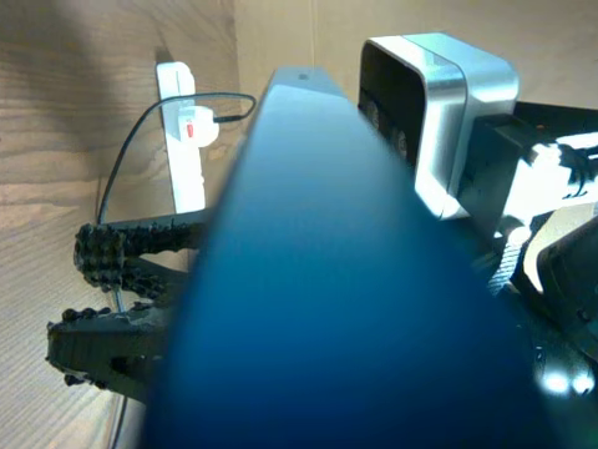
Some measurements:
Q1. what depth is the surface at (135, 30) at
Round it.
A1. about 46cm

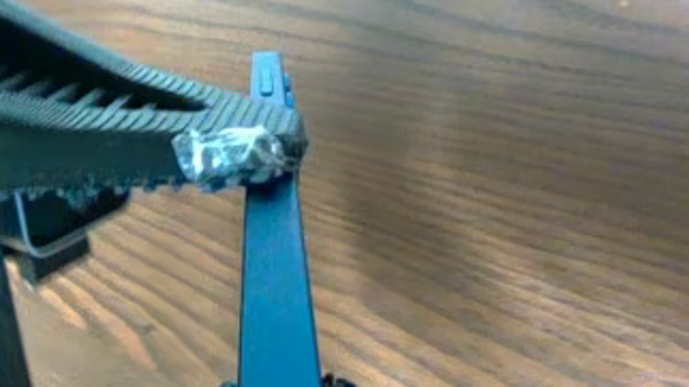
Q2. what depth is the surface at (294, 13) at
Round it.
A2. about 41cm

